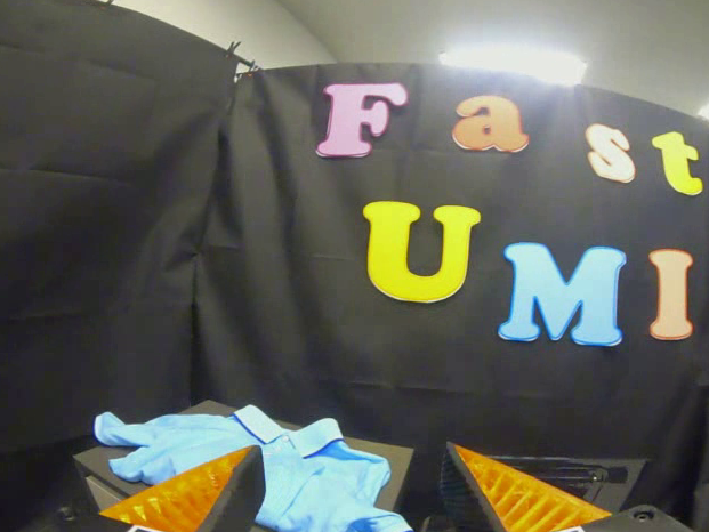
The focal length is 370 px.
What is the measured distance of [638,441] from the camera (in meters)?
0.76

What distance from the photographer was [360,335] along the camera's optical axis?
40.13 inches

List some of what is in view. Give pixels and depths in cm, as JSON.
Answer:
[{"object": "light blue collared shirt", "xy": [298, 478], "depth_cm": 32.4}]

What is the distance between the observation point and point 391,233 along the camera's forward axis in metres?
1.05

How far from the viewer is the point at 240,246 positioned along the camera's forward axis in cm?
102.2

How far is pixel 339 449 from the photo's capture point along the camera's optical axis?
0.42 metres

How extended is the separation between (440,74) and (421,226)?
0.62 m

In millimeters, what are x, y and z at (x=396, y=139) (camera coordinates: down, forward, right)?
(-443, 1077, 124)

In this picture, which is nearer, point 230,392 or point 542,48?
point 230,392

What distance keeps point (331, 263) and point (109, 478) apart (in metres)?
0.83

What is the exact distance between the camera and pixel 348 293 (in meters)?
1.04

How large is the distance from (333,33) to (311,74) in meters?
1.82

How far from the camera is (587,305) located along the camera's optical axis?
2.841 feet

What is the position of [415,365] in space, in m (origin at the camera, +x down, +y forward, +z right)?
(0.313, 0.985, 0.167)

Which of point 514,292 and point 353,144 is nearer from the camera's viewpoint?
point 514,292

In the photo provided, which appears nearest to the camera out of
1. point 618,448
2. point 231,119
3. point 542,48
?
point 618,448

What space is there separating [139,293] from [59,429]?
0.47m

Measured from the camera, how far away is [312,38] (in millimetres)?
2317
